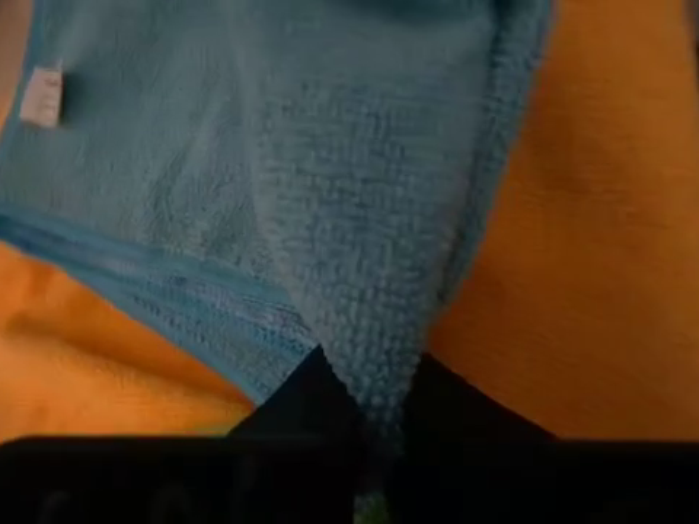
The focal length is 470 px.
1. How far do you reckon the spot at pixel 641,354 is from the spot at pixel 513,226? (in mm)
37 millimeters
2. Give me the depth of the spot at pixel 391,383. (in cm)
7.7 centimeters
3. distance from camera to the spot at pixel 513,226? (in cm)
11.1 centimeters
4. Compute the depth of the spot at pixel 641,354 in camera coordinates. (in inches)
3.8 inches
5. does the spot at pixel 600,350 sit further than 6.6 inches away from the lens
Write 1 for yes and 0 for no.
0
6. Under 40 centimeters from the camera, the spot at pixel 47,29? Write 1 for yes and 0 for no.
1
